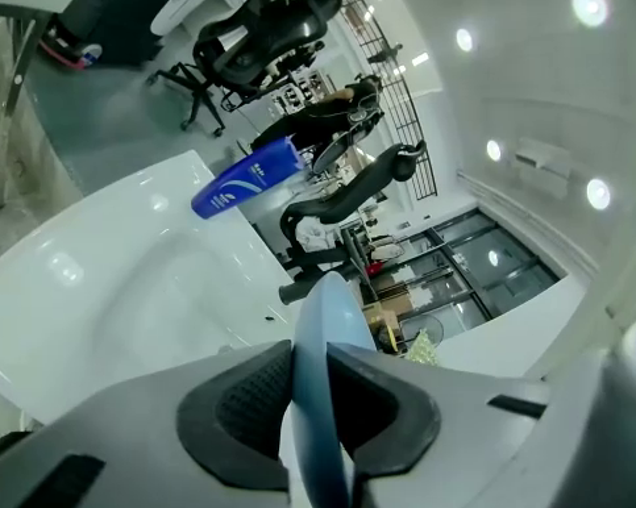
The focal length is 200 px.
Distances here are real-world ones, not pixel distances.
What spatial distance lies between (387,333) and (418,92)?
5.757 metres

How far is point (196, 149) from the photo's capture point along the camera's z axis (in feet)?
3.431

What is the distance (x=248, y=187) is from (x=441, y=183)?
688.0 cm

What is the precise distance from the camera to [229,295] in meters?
0.353

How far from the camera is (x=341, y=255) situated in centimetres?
80.5

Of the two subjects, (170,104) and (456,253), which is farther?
(456,253)

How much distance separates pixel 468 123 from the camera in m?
4.001

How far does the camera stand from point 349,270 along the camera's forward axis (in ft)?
1.317

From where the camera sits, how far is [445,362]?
2.868 m

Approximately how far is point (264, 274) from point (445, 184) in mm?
6903

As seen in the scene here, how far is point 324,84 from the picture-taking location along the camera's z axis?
3.963 meters

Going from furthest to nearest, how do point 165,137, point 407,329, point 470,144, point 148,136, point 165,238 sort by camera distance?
point 470,144 > point 407,329 > point 165,137 > point 148,136 > point 165,238

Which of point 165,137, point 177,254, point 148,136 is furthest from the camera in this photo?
point 165,137

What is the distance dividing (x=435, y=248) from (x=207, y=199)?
18.582 ft

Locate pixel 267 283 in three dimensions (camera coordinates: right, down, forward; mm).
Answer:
(-105, 64, 411)

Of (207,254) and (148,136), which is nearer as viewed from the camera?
(207,254)

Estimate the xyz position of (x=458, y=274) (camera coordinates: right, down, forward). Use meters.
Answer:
(3.295, 0.491, 4.191)

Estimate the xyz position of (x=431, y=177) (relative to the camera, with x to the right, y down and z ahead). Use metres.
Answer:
(3.440, -2.283, 5.402)

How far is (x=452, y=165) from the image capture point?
5.127m

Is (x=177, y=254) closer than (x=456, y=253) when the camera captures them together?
Yes

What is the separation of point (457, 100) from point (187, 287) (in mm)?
6564

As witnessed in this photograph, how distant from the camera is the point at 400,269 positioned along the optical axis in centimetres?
498.0

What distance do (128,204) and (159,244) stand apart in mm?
64
